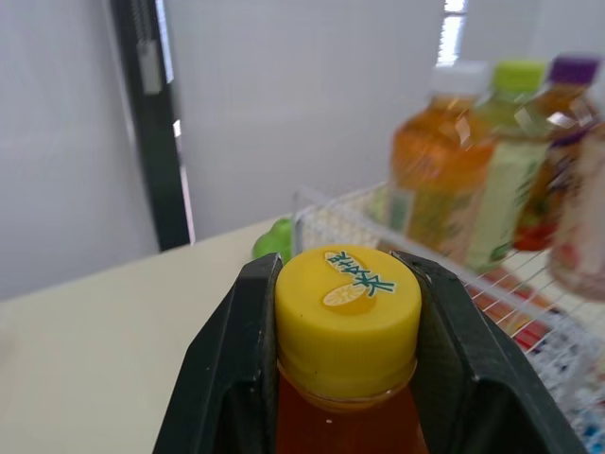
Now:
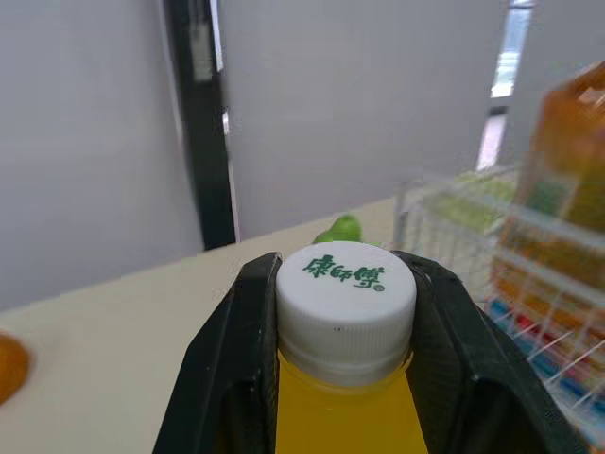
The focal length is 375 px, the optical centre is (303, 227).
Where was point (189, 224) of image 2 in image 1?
[145, 227]
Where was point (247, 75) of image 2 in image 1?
[196, 86]
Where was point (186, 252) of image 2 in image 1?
[142, 253]
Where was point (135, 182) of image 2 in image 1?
[90, 188]
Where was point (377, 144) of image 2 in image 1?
[325, 148]
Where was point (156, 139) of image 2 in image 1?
[109, 147]
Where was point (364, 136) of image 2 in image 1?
[312, 141]
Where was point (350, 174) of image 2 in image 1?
[300, 176]
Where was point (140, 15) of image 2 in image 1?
[89, 31]
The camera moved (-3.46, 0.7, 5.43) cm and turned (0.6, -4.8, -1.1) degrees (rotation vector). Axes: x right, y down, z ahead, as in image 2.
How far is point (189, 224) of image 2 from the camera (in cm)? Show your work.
In image 1: (145, 227)
Lens distortion: small
Corrected for the turn = (145, 227) rotated by (-0.6, 4.8, 1.1) degrees = (181, 228)
Disparity in x = 181 - 189 = -8 px, too small to triangulate
Estimated depth ≈ 67.3 cm
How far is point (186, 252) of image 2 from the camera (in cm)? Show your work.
In image 1: (142, 253)
Lens distortion: small
Corrected for the turn = (142, 253) rotated by (-0.6, 4.8, 1.1) degrees = (177, 253)
Disparity in x = 177 - 186 = -9 px, too small to triangulate
Estimated depth ≈ 68.9 cm
